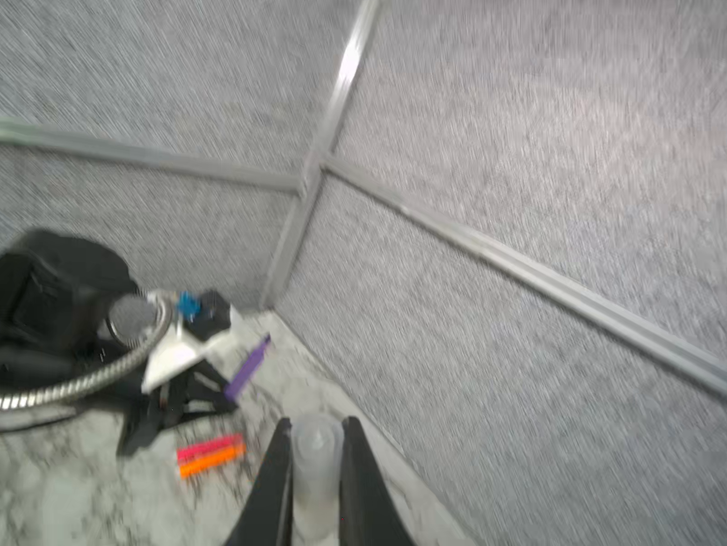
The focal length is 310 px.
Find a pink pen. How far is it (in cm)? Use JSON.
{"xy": [201, 448], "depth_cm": 53.9}
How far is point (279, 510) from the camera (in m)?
0.062
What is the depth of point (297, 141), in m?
0.821
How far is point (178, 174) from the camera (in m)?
0.661
